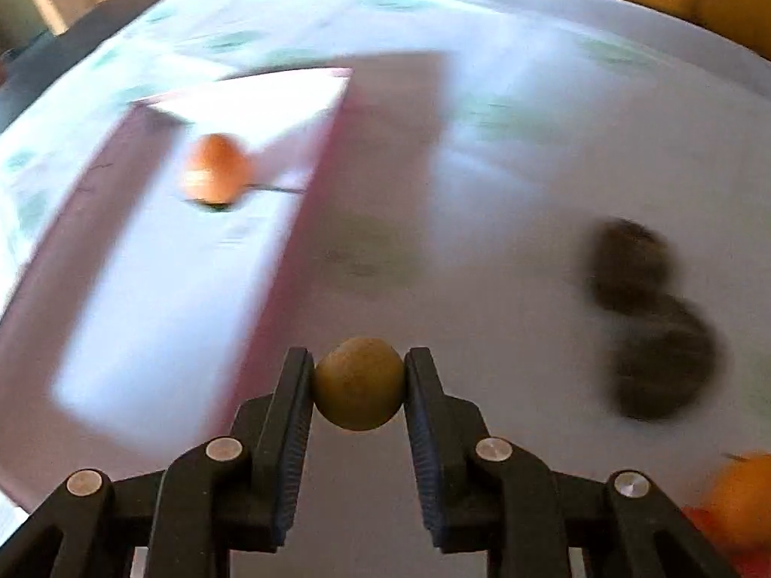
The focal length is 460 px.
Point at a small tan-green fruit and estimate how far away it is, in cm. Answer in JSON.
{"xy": [360, 376], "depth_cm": 10.5}
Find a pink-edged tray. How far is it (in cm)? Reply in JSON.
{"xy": [139, 328], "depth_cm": 22.9}
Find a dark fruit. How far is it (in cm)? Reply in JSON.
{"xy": [632, 267], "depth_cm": 16.8}
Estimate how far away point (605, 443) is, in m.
0.15
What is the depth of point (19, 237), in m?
0.32
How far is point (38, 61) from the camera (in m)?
0.66
